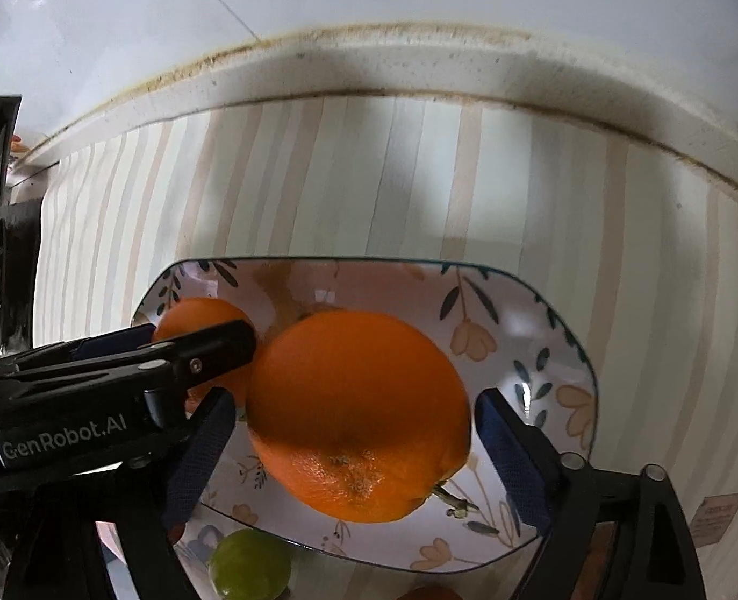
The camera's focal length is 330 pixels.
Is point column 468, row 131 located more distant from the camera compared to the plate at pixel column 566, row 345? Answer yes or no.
yes
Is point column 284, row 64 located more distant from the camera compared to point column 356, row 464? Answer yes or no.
yes
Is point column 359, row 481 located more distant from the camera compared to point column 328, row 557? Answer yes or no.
no
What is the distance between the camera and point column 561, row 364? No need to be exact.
approximately 122 mm
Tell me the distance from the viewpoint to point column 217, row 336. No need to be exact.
approximately 114 mm
